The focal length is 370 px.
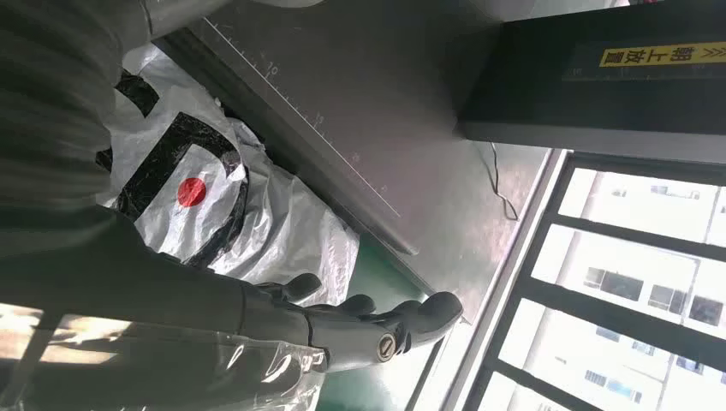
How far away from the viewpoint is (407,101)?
26.8 centimetres

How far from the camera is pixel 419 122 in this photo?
283mm

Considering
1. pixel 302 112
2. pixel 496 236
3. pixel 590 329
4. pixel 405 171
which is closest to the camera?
pixel 302 112

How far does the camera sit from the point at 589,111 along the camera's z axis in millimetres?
260

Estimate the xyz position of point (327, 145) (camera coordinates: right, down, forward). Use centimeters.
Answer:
(-2.1, -3.9, 22.4)

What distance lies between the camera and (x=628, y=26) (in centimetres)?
27.3

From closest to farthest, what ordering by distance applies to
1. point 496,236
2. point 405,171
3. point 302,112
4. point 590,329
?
point 302,112
point 405,171
point 496,236
point 590,329

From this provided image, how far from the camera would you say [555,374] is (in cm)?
157.3

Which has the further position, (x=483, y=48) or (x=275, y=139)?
(x=483, y=48)

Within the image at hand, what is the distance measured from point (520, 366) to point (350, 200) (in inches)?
65.77

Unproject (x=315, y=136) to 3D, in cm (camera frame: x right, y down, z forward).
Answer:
(-2.7, -4.3, 21.6)

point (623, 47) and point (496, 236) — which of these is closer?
point (623, 47)

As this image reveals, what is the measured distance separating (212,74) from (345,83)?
0.079m

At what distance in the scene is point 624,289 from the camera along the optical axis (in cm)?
172.2

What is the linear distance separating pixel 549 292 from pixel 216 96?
183.7 centimetres

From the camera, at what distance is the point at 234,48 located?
17.0 centimetres

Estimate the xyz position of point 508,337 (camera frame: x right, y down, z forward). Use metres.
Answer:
(0.659, 0.572, 1.650)

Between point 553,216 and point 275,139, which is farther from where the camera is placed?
point 553,216

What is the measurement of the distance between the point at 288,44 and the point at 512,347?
68.93 inches

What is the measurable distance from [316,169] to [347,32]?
82 mm

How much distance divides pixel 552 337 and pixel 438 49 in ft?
5.662

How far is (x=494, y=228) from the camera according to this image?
477 mm

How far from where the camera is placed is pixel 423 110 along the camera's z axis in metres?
0.284
